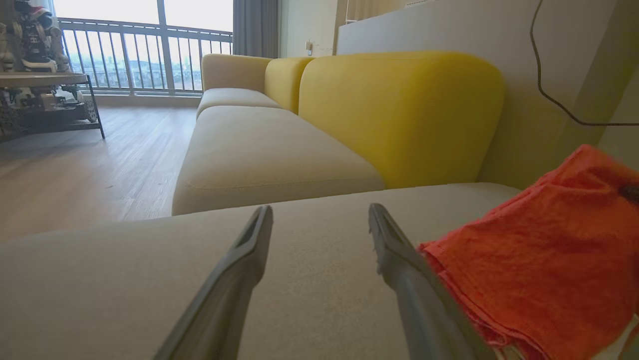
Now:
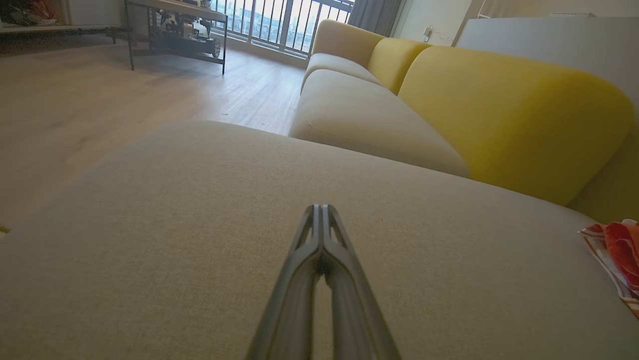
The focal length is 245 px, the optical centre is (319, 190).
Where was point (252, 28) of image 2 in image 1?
[132, 79]
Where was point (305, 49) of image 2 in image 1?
[198, 87]
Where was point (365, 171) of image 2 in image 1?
hidden
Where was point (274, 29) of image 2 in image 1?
[158, 74]
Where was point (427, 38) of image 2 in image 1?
[310, 51]
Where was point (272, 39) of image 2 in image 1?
[158, 85]
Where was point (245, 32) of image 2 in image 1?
[125, 85]
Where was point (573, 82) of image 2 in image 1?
[442, 65]
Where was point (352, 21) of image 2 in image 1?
[236, 49]
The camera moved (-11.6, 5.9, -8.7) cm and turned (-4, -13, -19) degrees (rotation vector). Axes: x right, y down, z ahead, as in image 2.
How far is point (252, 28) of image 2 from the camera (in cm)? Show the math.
Match in image 1: (132, 79)
Lens distortion: too large to triangulate
Depth ≈ 346.6 cm
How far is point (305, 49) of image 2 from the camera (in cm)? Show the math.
Match in image 1: (198, 87)
Lens distortion: small
Corrected for the turn = (198, 87) rotated by (4, 13, 19) degrees = (298, 50)
Disparity in x = 298 − 305 = -7 px, too small to triangulate
Depth ≈ 359.5 cm
